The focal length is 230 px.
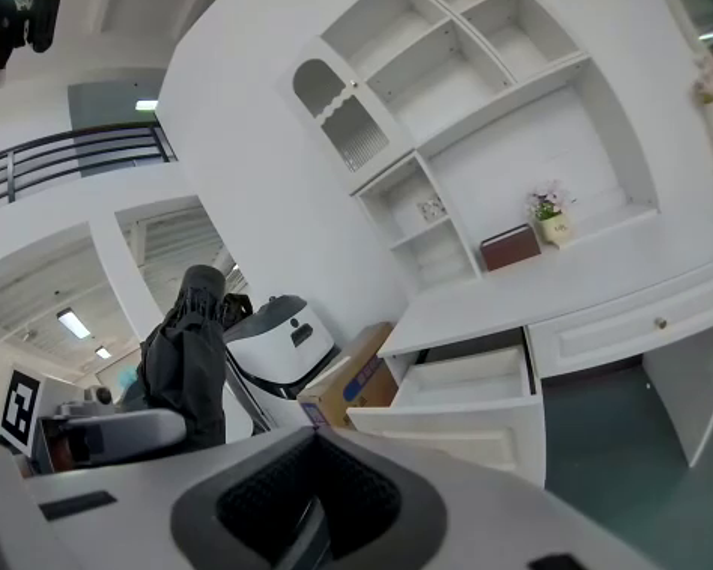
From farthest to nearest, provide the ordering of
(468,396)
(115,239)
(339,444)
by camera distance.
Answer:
(115,239), (468,396), (339,444)

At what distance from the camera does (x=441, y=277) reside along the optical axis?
106.0 cm

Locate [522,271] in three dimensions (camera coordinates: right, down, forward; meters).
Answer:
(0.530, -0.056, 0.669)

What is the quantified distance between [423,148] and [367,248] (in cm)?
57.2

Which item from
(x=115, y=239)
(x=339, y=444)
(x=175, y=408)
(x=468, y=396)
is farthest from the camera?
(x=115, y=239)

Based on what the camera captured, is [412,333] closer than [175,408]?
No

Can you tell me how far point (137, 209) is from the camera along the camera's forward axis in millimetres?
1349

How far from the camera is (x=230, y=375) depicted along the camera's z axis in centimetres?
109.9

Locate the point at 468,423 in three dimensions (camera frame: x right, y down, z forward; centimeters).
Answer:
(19.7, 22.4, 32.9)

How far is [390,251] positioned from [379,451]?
870 millimetres

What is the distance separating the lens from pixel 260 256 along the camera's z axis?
5.369 ft

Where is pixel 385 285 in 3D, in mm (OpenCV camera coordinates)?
(157, -1, 1231)

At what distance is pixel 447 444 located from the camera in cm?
35.5

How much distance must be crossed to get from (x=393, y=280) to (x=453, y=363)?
2.065 feet

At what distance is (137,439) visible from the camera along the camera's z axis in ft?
0.241

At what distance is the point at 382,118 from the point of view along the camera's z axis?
73.4cm

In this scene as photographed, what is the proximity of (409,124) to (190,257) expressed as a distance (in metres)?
3.583

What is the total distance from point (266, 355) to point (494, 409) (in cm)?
97.4

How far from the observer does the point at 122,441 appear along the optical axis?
67 mm

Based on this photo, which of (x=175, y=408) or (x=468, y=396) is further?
(x=468, y=396)

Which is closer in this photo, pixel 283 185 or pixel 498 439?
pixel 498 439

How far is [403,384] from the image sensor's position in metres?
0.649

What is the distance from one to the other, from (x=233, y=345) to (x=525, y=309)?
3.886 feet
